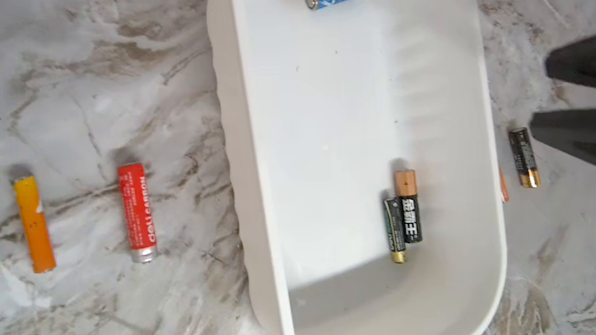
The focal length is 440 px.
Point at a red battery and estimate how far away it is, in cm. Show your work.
Pixel: (132, 180)
Edges: (130, 164), (146, 262)
Size in the image = √((146 - 130)² + (262 - 164)²) = 99 px
Actual size ≈ 4.9 cm
Distance = focal length · actual size / size in the image = 440 · 4.9 / 99 = 21.8 cm
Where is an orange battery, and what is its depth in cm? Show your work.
Pixel: (27, 189)
Edges: (23, 177), (45, 270)
Size in the image = √((45 - 23)² + (270 - 177)²) = 96 px
Actual size ≈ 4.3 cm
Distance = focal length · actual size / size in the image = 440 · 4.3 / 96 = 19.7 cm
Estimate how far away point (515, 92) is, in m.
0.390
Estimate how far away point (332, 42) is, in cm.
29.7
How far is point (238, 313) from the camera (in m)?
0.265
